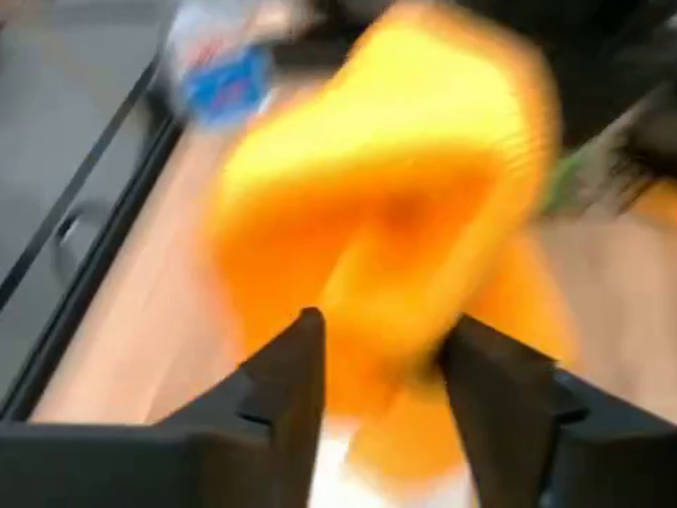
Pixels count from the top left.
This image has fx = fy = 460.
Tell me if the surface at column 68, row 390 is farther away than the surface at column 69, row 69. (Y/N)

N

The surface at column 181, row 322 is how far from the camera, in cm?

43.8

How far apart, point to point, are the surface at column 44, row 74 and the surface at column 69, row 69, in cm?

14.5

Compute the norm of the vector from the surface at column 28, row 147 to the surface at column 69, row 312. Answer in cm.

209.7

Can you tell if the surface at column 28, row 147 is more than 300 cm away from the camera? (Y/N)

N

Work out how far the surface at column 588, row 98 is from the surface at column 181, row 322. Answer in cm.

39.1

